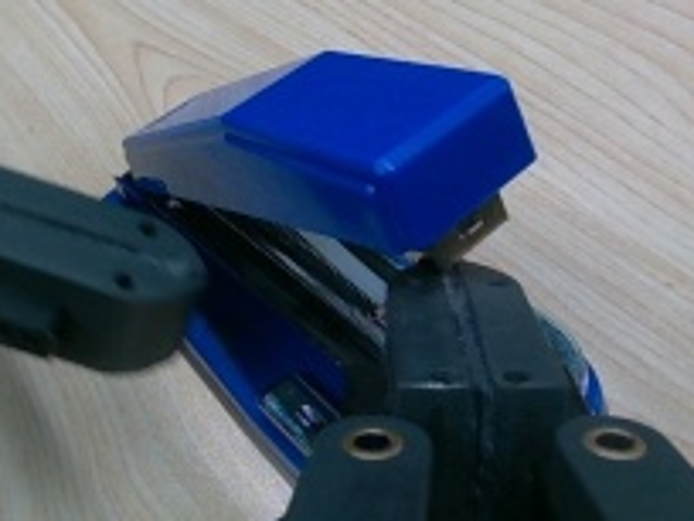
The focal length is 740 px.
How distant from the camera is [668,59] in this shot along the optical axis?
0.715 feet

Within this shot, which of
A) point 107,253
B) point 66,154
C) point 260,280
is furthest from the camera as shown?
point 66,154

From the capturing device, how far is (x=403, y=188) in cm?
7.3

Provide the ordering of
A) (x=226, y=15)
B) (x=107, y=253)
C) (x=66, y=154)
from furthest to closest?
1. (x=226, y=15)
2. (x=66, y=154)
3. (x=107, y=253)

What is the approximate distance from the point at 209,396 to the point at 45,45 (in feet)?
0.57

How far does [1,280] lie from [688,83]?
18.7 centimetres

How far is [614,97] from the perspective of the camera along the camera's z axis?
0.21 m

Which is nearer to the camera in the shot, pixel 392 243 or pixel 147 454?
pixel 392 243

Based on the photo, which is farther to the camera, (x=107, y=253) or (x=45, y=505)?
(x=45, y=505)

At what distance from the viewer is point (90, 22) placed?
0.28 m

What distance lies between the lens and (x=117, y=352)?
11.5 cm

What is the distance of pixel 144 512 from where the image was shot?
151 mm

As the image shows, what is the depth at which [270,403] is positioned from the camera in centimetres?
14.8

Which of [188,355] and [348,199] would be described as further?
[188,355]

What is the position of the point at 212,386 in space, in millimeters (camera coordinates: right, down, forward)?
(-30, 28, 168)

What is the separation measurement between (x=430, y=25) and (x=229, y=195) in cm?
16.3

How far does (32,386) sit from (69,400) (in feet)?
0.04

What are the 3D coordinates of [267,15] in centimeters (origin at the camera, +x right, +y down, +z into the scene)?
(-2.8, -8.8, 26.9)

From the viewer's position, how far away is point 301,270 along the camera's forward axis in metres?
0.14

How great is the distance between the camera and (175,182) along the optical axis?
0.14m

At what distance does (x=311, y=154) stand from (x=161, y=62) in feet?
0.65

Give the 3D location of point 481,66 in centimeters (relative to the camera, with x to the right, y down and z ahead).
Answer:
(4.2, -6.0, 23.0)

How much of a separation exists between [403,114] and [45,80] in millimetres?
220
